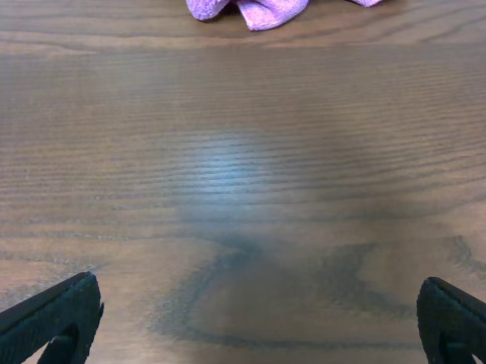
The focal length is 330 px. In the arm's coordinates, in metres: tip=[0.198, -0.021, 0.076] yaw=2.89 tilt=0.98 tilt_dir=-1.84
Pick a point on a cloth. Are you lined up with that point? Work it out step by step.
Cloth: pixel (263, 18)
Where the gripper would land if lowered straight down: (251, 337)
Gap right in the image ≈ 0.007 m
Gap up in the image ≈ 0.249 m
Image right, in the arm's axes = (cos(yaw), sin(yaw)) = (cos(2.89), sin(2.89)) = (-0.969, 0.249)
Image up, in the arm's axes = (-sin(yaw), cos(yaw)) = (-0.249, -0.969)
Move = gap right × image right + gap up × image up = 0.007 × (-0.969, 0.249) + 0.249 × (-0.249, -0.969) = (-0.069, -0.240) m
Target = tip + move = (0.198, -0.021) + (-0.069, -0.240) = (0.129, -0.261) m
Length of the move = √((-0.069)² + (-0.240)²) = 0.250 m
Lined up (within 0.02 m)? 0.250 ≥ 0.02, so no
